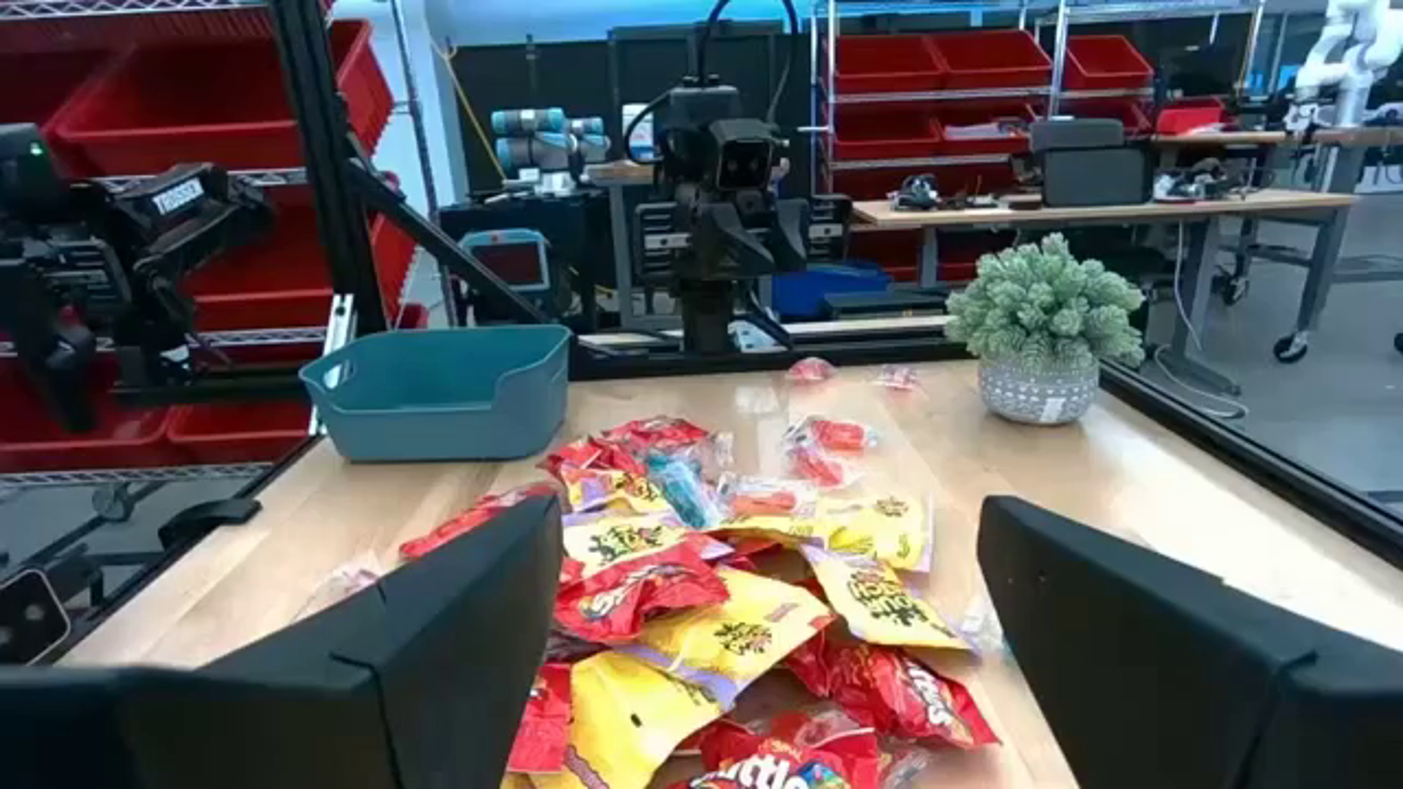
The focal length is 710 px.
Tell me how wide the teal bin is.
Answer:
I'd estimate 20.1 cm.
how far the yellow packet at (x=641, y=709) from the red packet at (x=660, y=581)
Answer:
About 5.5 cm, straight-line.
Depth comparison between the teal bin and the yellow packet at (x=641, y=709): which is farther?
Answer:
The teal bin is the farther one.
